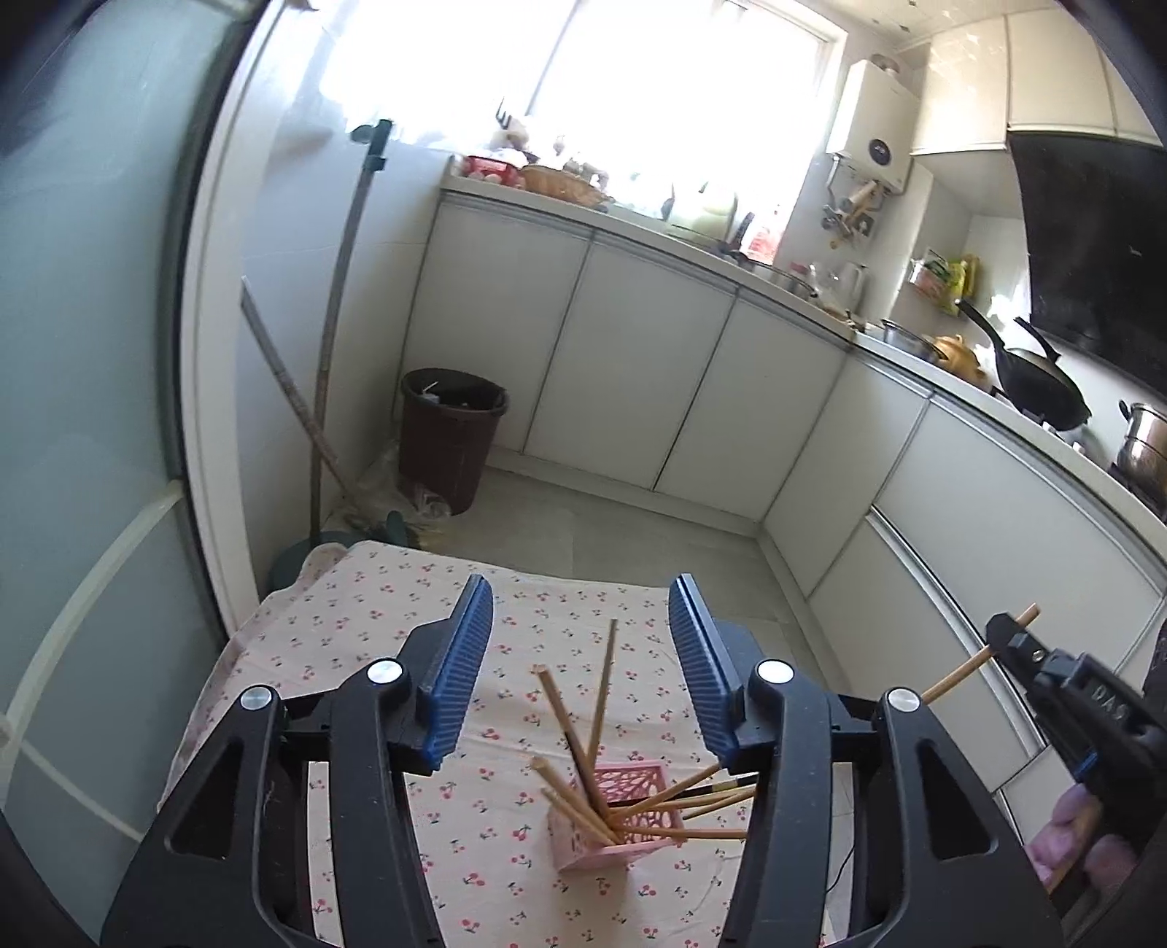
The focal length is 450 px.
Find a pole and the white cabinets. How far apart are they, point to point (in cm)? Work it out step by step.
Pole: at (322, 379), depth ≈ 54.6 cm
White cabinets: at (628, 380), depth ≈ 118.2 cm
Gap across the image ≈ 50.0 cm
Depth gap = 118.2 - 54.6 = 63.6 cm
Distance = sqrt(gap across the image^2 + depth gap^2) = sqrt(50.0^2 + 63.6^2) = 80.9 cm
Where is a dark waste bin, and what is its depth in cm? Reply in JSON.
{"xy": [453, 438], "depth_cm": 94.9}
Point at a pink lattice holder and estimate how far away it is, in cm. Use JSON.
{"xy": [591, 858], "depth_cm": 24.4}
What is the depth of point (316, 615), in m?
0.424
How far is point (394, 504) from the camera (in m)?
0.929
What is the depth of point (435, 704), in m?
0.072
